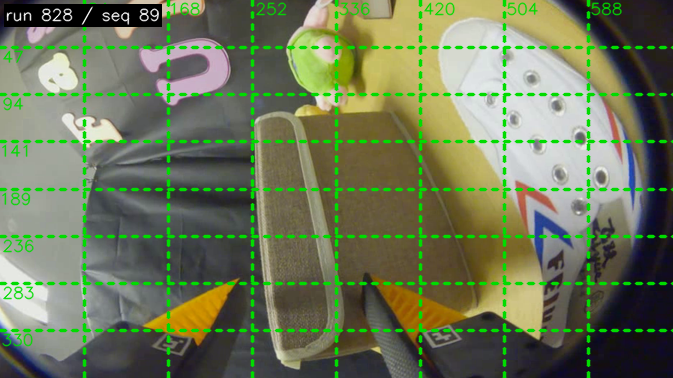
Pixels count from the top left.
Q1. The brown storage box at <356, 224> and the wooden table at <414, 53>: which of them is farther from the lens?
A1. The wooden table

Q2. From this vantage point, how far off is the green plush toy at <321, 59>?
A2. Roughly 312mm

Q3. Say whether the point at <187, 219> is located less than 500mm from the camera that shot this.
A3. No

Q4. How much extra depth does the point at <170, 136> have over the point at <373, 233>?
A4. Roughly 720mm

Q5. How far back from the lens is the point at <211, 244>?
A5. Roughly 850mm

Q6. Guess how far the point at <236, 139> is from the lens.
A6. Roughly 1018mm

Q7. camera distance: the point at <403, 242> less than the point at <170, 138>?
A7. Yes

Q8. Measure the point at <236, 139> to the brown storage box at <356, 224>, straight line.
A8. Roughly 1008mm

